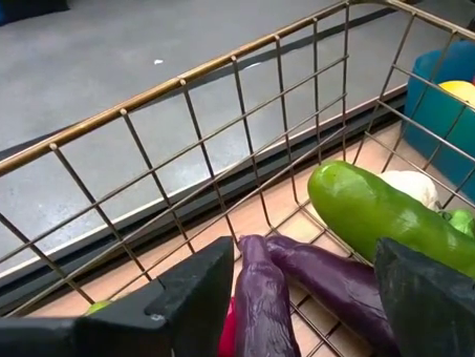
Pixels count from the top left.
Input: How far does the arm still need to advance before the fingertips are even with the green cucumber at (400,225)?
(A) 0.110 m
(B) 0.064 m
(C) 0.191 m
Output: (B)
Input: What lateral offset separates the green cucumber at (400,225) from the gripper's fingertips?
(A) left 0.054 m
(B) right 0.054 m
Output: (B)
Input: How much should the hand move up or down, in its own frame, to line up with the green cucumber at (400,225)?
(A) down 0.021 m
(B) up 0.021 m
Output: (A)
